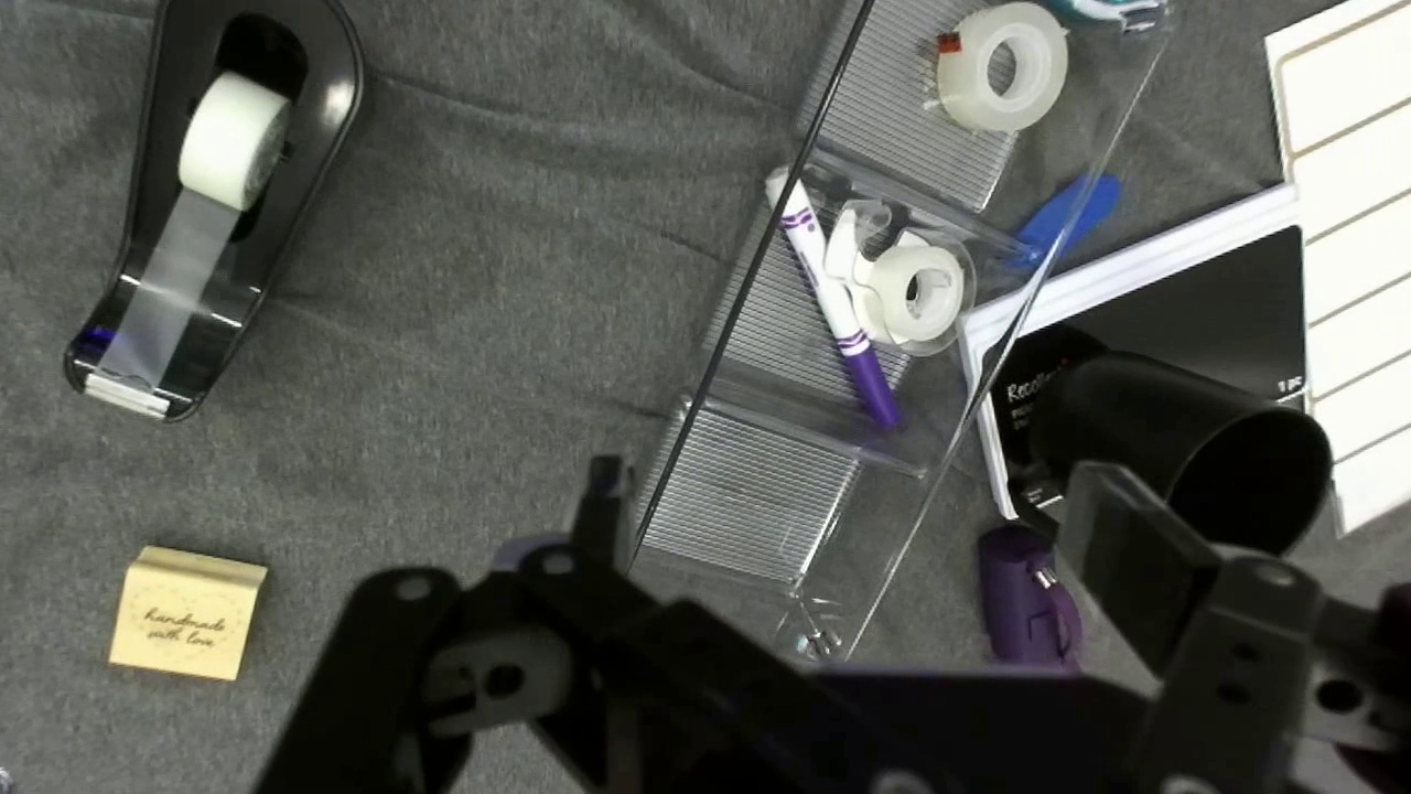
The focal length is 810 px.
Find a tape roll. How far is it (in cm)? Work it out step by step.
Location: (1011, 106)
Edge pixels: (937, 67), (1067, 67)
Apparent span = 1067 - 937 = 130 px
Actual span: about 5.9 cm
Distance = focal length * actual span / apparent span = 810 * 5.9 / 130 = 36.8 cm
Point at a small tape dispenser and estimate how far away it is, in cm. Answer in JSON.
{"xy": [251, 100], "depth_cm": 27.4}
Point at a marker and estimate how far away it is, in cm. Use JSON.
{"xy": [800, 227], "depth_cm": 38.4}
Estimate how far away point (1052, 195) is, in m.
0.414
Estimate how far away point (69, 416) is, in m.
0.349
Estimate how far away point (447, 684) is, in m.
0.103
